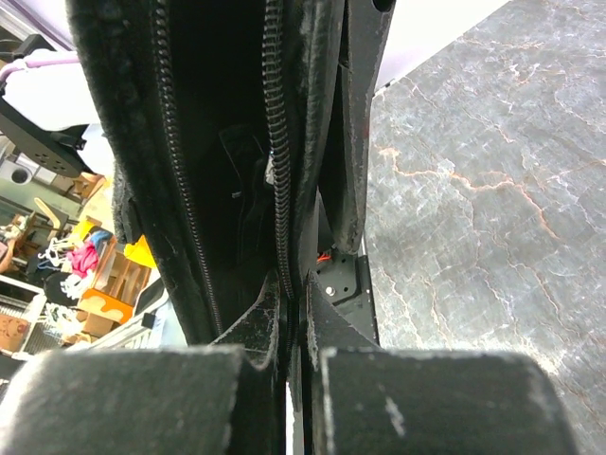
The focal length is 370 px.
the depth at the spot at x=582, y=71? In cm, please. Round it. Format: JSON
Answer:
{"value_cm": 37}
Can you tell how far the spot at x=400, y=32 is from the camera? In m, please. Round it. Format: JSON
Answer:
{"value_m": 0.58}
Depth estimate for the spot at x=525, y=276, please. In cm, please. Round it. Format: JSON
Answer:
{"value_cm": 31}
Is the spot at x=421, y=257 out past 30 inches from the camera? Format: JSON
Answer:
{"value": false}
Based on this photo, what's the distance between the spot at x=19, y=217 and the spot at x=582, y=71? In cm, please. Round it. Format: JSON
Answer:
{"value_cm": 508}
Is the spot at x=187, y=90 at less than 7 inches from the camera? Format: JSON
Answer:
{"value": true}
